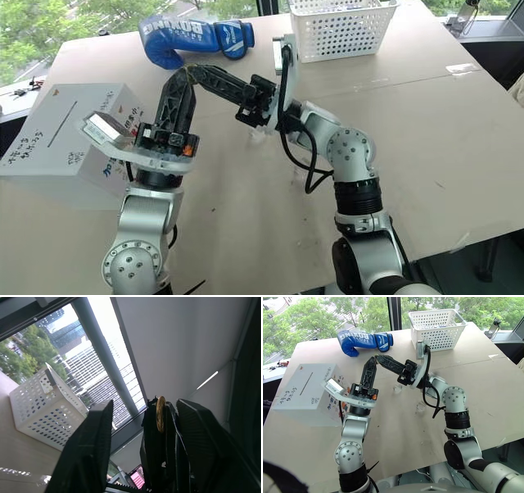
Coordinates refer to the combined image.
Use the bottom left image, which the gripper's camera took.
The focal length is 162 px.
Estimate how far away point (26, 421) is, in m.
0.444
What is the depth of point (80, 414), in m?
0.534
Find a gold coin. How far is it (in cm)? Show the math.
Location: (161, 413)
Edge pixels: (159, 431), (161, 396)
Span in pixels = sqrt((161 - 159)^2 + (431 - 396)^2) = 35 px
Actual span ≈ 2.2 cm
Depth = focal length * actual span / span in pixels = 162 * 2.2 / 35 = 10.2 cm
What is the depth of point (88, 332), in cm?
96.7
